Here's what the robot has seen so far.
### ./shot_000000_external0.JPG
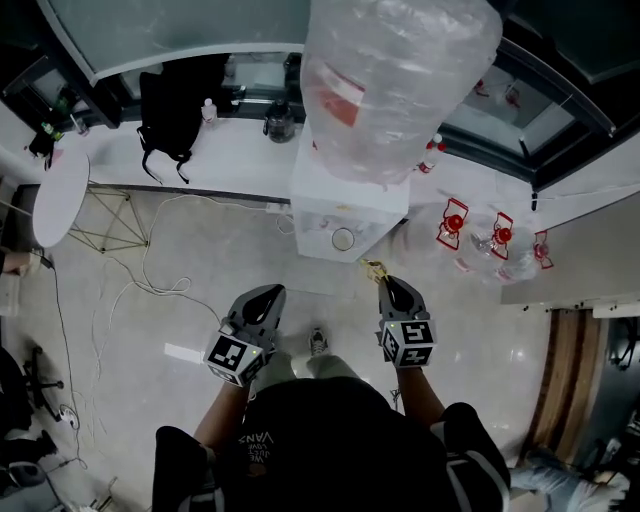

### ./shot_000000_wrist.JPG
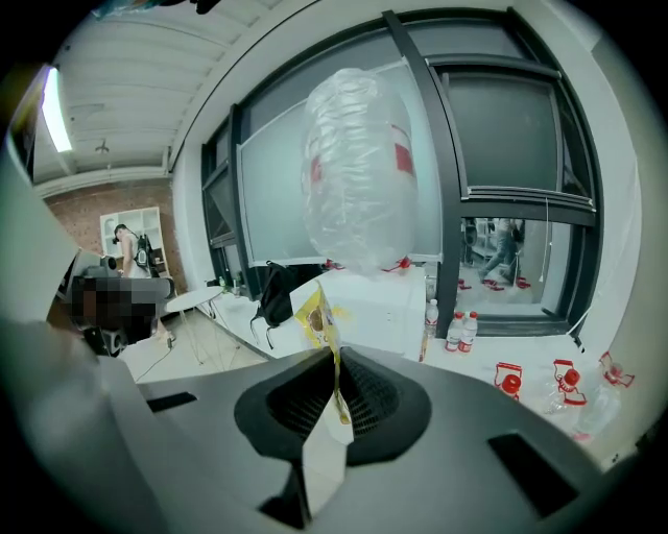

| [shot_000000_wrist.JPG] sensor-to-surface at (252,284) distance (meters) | 1.62 |
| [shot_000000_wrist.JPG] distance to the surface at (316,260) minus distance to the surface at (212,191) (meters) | -0.57 |
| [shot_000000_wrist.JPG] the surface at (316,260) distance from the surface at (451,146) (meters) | 1.08 |
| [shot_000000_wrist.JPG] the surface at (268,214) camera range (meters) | 1.31 |
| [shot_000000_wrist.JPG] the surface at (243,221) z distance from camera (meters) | 1.50 |
